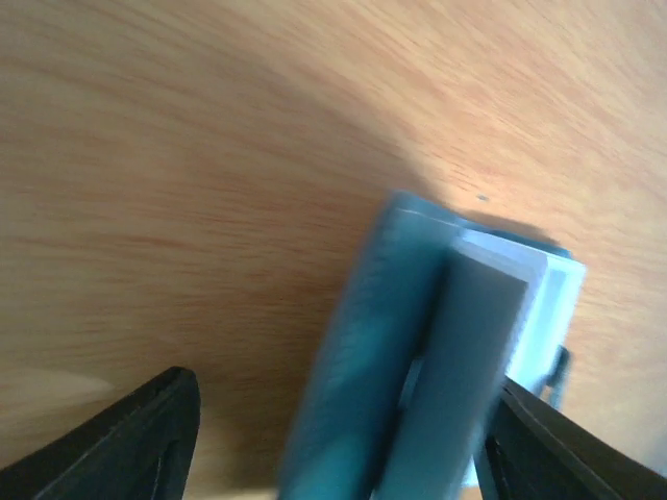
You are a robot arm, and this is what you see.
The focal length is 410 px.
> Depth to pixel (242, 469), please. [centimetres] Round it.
11
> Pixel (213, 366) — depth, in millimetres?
100
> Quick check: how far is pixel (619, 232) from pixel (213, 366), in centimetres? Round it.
23
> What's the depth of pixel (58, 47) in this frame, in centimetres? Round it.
7
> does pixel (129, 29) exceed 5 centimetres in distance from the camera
Yes.
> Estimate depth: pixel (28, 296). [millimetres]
74
